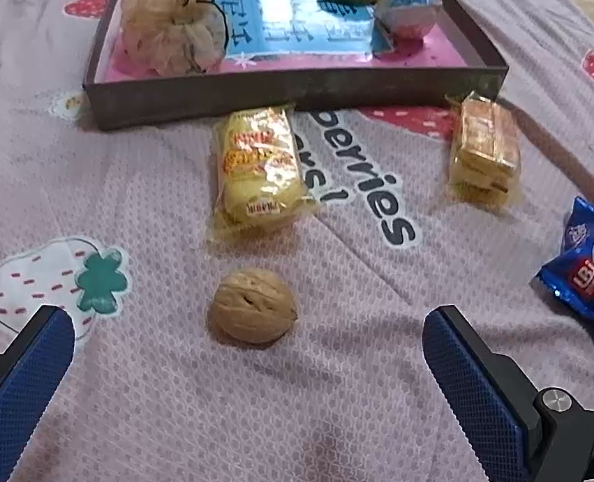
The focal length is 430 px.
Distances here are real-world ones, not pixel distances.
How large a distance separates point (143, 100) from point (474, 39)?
27.2 centimetres

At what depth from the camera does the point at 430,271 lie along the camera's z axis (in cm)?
20.7

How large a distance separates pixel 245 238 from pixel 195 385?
0.256ft

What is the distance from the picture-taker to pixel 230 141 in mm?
225

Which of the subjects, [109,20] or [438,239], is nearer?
[438,239]

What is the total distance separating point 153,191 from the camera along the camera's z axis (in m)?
0.23

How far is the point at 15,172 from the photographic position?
0.22 meters

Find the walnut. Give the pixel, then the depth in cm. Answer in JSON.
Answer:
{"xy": [253, 307], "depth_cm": 17.6}

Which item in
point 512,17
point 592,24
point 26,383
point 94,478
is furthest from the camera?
point 592,24

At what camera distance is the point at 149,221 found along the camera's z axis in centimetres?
21.6

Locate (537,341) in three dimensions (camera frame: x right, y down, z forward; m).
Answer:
(0.118, 0.052, 0.185)

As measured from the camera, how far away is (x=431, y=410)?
166 mm

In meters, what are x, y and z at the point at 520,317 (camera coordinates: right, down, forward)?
(0.111, 0.040, 0.191)

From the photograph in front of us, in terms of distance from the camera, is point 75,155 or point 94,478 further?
point 75,155

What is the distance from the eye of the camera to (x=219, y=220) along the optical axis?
0.22 m

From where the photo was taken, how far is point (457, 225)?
0.22m

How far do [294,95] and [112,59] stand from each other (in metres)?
0.15

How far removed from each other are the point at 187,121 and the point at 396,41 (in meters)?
0.19
